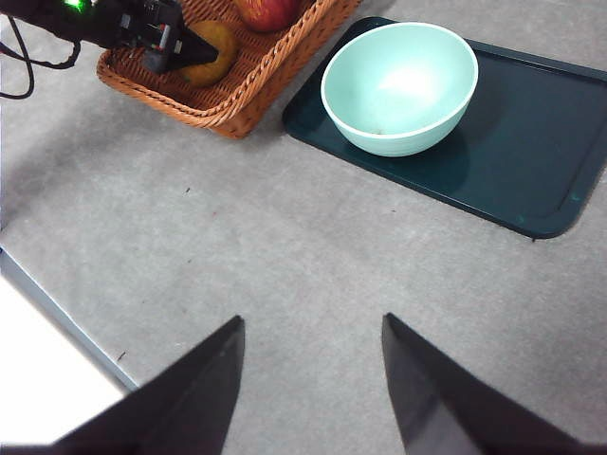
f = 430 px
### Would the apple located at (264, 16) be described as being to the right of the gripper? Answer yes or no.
no

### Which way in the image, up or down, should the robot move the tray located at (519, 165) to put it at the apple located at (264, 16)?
up

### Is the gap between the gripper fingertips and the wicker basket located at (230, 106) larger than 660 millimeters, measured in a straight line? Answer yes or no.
no

